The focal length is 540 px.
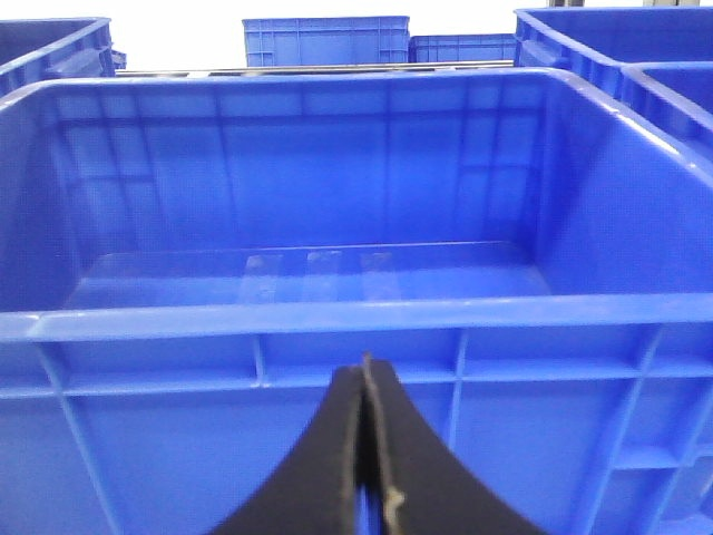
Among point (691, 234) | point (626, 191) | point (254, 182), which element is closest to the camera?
point (691, 234)

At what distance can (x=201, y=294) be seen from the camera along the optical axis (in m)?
0.44

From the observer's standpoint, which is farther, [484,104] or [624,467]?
[484,104]

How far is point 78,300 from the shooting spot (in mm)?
434

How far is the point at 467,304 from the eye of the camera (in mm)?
171

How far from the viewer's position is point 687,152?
0.922 ft

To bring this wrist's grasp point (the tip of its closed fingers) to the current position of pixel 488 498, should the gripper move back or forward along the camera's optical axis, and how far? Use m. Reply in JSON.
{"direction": "back", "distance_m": 0.049}

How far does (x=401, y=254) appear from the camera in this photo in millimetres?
478

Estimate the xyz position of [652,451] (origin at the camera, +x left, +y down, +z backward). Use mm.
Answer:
(-110, 74, -208)

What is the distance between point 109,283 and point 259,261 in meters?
0.12

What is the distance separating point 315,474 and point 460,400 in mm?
126

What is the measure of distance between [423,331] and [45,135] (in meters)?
0.37

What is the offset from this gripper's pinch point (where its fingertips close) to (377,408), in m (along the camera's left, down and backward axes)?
(-0.002, -0.006, 0.025)

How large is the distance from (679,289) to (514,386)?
0.14 m

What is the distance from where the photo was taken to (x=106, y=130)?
435 millimetres

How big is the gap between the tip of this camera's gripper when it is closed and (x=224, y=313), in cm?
6.9

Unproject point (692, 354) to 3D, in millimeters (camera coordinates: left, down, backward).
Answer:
(-110, 33, -183)

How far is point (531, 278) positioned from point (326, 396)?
377mm

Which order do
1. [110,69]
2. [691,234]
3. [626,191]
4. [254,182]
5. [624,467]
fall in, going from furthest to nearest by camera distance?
[110,69]
[254,182]
[626,191]
[691,234]
[624,467]

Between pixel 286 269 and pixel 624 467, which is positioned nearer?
pixel 624 467

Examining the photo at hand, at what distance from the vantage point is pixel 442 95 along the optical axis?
0.42 meters

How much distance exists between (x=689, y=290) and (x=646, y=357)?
0.11m

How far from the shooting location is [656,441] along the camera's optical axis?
0.679 ft

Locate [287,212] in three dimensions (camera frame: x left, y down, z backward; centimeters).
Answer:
(6.3, -3.8, -47.2)

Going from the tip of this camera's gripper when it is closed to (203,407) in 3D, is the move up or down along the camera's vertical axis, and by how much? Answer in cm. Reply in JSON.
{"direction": "down", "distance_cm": 2.0}

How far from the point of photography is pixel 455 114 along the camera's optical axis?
0.43 meters
